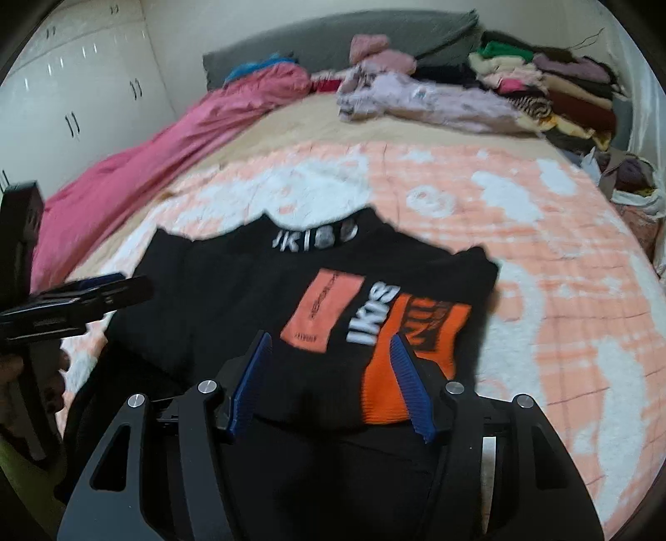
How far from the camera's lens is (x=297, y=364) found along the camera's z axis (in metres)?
0.16

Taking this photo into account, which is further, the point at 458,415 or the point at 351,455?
the point at 351,455

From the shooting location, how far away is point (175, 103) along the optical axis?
1.83 metres

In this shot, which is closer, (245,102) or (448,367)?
(448,367)

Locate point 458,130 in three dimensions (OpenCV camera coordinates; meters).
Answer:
(0.315, -0.352, 0.503)

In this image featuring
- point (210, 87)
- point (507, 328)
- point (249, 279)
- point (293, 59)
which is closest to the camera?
point (507, 328)

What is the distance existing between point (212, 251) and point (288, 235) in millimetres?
90

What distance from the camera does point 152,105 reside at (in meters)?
1.65

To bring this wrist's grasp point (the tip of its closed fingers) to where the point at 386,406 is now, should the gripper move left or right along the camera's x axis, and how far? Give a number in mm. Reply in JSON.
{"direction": "right", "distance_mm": 32}

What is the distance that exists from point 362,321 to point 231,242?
19.0 centimetres

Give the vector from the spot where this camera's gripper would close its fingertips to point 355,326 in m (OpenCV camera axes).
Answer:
(0.016, 0.000, 0.042)

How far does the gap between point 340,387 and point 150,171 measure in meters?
0.79

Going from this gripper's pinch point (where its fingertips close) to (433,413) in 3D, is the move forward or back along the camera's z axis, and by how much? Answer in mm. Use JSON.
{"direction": "back", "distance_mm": 64}

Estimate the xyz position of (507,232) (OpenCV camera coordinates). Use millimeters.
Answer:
(200, -46, 237)

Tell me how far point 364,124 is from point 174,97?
248.8cm

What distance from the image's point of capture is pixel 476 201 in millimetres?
287

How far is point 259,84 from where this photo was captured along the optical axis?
1.00 metres

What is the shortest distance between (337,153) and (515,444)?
0.49 meters

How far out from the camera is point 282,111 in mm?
998

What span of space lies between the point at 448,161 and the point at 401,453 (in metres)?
0.43

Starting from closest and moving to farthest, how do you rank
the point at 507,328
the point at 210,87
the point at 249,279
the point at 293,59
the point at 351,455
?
the point at 351,455, the point at 507,328, the point at 249,279, the point at 293,59, the point at 210,87

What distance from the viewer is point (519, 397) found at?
62 mm

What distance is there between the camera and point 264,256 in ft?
0.85

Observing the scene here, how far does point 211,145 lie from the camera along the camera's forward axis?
73.7 centimetres

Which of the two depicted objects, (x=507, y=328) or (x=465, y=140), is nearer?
(x=507, y=328)

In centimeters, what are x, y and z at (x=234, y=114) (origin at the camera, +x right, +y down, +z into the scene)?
(-39.3, -64.8, 84.1)

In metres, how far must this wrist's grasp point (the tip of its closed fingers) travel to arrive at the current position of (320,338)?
0.04
